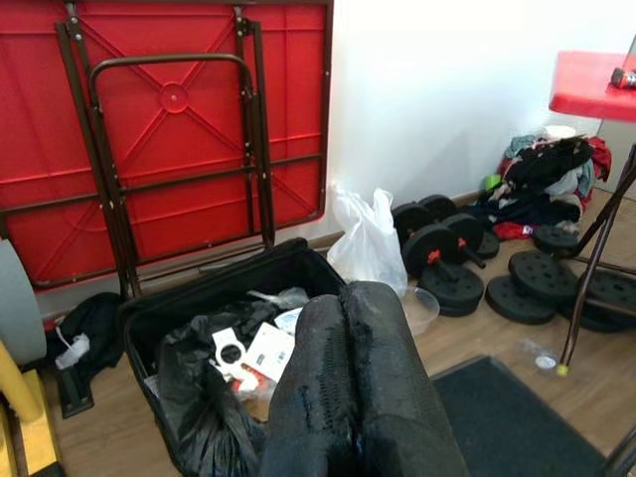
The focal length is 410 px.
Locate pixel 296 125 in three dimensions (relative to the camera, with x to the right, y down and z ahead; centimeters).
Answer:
(-7.4, -30.8, 109.8)

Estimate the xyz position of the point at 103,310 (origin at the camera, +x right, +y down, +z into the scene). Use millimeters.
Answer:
(-568, 184, 1035)

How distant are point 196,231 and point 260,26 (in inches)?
20.75

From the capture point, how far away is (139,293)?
3.281 ft

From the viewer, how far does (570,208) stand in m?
1.590

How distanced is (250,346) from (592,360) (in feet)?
2.947

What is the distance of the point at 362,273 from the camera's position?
122.3 centimetres

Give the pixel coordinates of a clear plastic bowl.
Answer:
[421, 309]

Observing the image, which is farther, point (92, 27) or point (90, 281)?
point (90, 281)

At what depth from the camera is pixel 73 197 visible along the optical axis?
880 mm

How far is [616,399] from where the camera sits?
97.5 centimetres

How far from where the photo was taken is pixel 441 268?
4.059ft

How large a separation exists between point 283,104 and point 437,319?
0.740m

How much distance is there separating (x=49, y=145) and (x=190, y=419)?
24.31 inches

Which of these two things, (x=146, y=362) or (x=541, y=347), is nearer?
(x=146, y=362)

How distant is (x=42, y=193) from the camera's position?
0.848 meters

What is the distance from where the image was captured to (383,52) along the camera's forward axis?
120.1 centimetres

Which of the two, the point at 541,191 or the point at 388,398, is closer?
the point at 388,398
